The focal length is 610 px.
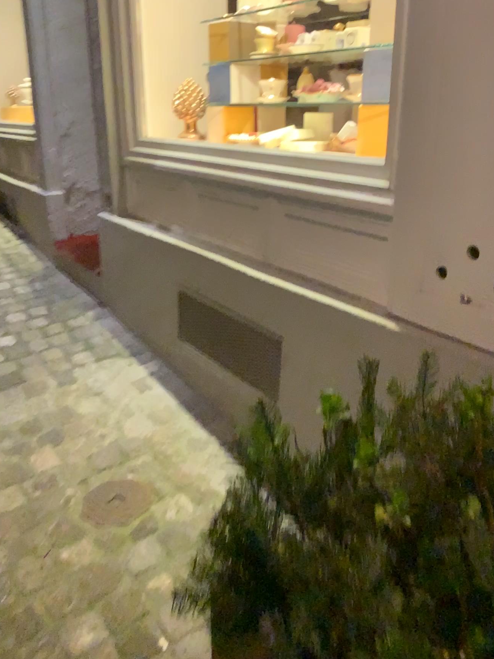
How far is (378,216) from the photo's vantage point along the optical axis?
145 cm

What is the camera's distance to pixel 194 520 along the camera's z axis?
170cm

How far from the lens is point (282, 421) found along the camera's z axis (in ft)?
5.99

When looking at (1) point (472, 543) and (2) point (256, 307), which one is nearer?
(1) point (472, 543)

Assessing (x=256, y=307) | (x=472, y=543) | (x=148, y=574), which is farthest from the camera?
(x=256, y=307)

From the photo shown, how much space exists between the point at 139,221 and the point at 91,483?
1194mm

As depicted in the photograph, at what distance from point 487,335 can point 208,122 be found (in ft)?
5.24

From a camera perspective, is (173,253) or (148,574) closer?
(148,574)

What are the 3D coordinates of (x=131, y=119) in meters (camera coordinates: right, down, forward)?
(-0.48, -0.88, 2.51)

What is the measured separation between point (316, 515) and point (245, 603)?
156 mm

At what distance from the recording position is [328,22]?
190cm

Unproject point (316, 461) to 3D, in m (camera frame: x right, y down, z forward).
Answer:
(0.10, 0.20, 0.91)

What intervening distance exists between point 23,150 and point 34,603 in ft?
10.9

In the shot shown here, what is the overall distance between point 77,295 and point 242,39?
1.48m

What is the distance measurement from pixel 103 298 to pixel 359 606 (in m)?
2.43

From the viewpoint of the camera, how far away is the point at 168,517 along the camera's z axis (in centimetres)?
171

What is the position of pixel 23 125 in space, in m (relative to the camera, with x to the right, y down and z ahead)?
(-1.49, -1.36, 4.02)

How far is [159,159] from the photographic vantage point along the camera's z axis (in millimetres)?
2306

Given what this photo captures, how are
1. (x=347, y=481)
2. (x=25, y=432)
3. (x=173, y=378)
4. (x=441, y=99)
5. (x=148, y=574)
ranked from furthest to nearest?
(x=173, y=378)
(x=25, y=432)
(x=148, y=574)
(x=441, y=99)
(x=347, y=481)

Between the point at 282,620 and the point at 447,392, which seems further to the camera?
the point at 447,392

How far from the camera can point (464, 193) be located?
1.20m

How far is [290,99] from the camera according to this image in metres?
2.25

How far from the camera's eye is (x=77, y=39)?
10.6ft
